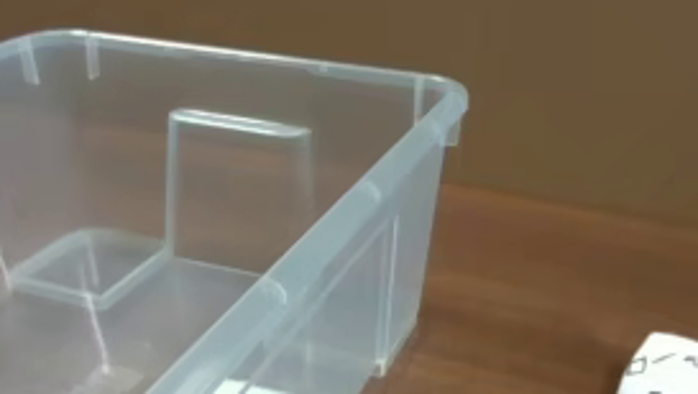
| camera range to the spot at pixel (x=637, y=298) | 500 mm |
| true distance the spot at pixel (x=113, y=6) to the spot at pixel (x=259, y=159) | 315 mm |
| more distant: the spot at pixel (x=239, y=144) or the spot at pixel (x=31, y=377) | The spot at pixel (x=239, y=144) |
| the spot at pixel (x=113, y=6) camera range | 731 mm |
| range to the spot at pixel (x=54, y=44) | 511 mm |
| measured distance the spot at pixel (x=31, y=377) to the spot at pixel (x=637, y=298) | 346 mm |
